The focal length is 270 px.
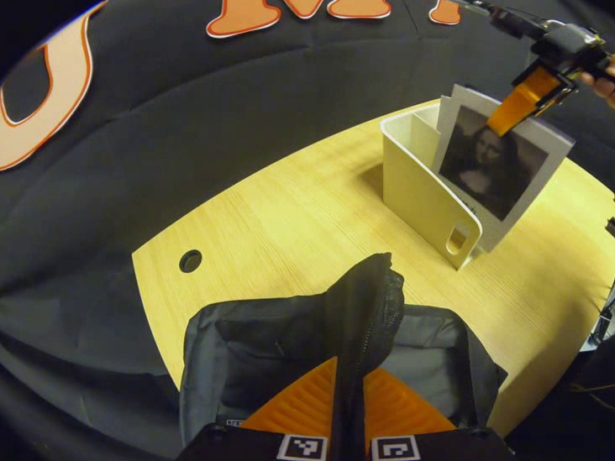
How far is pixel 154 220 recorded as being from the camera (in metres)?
0.56

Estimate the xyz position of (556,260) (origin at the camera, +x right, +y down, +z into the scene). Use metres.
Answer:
(0.505, 0.053, 0.371)

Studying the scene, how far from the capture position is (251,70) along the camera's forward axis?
410 mm

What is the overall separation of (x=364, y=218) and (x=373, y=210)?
0.101ft

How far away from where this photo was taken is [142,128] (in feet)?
1.25

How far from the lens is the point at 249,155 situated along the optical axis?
1.927 feet

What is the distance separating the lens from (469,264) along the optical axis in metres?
0.41

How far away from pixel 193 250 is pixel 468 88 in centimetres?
58.5

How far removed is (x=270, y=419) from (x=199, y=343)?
12.41 inches

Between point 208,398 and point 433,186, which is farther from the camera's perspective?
point 433,186

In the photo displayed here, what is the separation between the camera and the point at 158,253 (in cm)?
56.4

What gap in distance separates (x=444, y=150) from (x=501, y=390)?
0.44m

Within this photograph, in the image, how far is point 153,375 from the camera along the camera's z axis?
657mm

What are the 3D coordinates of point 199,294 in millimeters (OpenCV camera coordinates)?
(-211, 132, 474)

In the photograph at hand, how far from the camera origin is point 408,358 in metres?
0.32

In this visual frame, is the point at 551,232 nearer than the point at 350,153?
Yes

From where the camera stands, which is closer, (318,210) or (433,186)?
(433,186)
